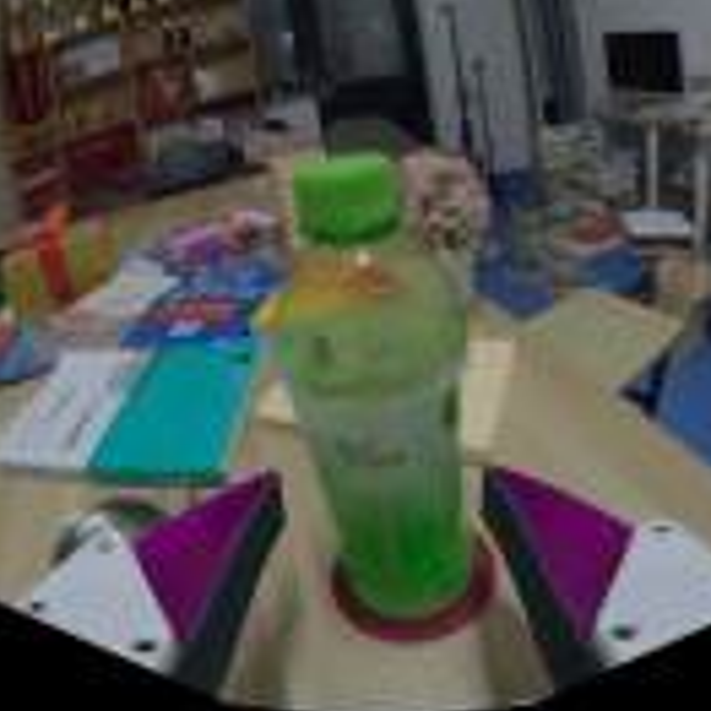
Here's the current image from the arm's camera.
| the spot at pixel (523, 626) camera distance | 7.8 in |
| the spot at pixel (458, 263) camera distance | 17.3 in |
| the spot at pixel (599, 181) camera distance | 70.9 in |
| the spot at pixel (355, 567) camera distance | 7.7 in |
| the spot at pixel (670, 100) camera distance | 67.5 in |
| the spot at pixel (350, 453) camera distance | 5.7 in |
